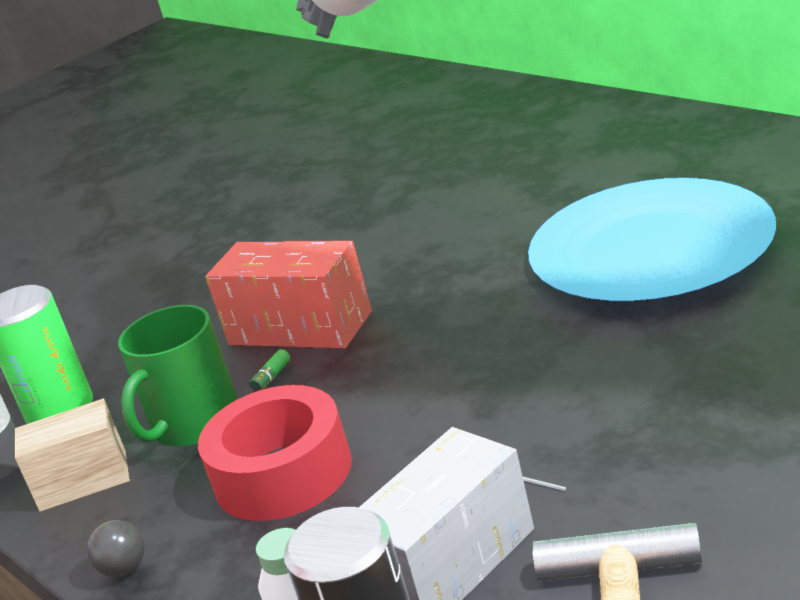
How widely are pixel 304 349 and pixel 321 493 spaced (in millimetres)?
236

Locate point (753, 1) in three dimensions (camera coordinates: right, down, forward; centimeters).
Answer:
(37.5, -31.6, 140.6)

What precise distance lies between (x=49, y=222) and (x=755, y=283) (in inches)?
35.34

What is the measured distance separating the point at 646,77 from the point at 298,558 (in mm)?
951

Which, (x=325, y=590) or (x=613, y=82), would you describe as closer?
(x=325, y=590)

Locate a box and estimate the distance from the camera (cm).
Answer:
[454,514], 88.5 cm

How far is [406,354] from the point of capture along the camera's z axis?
1199 mm

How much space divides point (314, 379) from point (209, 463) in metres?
0.186

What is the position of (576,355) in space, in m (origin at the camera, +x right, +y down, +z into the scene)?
(0.151, 0.048, 1.136)

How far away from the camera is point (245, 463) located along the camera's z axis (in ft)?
3.360

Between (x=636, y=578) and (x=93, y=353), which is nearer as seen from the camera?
(x=636, y=578)

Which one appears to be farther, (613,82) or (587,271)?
(613,82)

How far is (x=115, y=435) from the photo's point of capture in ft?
3.720

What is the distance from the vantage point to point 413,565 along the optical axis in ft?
2.834

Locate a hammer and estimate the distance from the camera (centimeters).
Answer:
[617, 557], 87.5 centimeters

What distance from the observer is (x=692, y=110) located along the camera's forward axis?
1510 mm

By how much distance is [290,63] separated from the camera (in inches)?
77.65

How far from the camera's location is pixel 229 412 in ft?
3.583

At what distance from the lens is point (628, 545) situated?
2.900ft
